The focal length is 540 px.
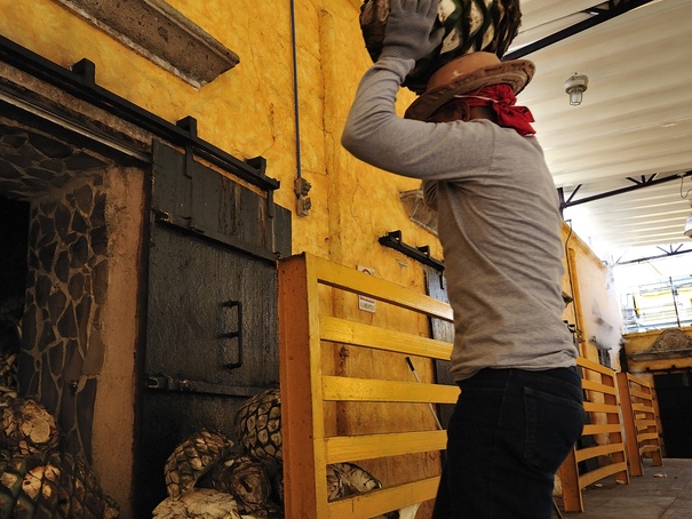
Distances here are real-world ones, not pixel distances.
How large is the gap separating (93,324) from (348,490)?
154cm

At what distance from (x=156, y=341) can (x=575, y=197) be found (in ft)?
35.9

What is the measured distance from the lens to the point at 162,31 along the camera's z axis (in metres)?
2.76

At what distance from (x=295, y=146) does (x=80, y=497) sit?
2764 mm

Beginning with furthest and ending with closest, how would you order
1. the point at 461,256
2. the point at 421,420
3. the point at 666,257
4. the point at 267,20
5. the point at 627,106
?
the point at 666,257, the point at 627,106, the point at 421,420, the point at 267,20, the point at 461,256

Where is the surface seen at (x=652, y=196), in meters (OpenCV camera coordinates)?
(6.04, -1.21, 12.03)

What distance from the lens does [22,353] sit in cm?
301

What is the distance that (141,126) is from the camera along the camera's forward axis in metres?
2.72

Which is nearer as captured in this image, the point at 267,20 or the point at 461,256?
the point at 461,256

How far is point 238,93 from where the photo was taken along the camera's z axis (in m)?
3.51

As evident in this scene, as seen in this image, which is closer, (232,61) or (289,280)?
(289,280)

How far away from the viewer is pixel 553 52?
6.78 m

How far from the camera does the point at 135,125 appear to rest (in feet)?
8.83

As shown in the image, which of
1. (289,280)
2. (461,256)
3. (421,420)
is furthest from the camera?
(421,420)

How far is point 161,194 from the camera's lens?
8.88ft

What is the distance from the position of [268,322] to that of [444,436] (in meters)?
1.27

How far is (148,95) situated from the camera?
2825 mm

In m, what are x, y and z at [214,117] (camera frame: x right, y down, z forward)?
(-0.81, -0.86, 3.27)

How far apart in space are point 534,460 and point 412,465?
358cm

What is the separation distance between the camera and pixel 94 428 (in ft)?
8.16

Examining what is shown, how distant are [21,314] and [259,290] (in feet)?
5.74

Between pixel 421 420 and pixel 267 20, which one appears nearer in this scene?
pixel 267 20

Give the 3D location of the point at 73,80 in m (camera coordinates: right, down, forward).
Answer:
(-1.23, -0.81, 2.35)
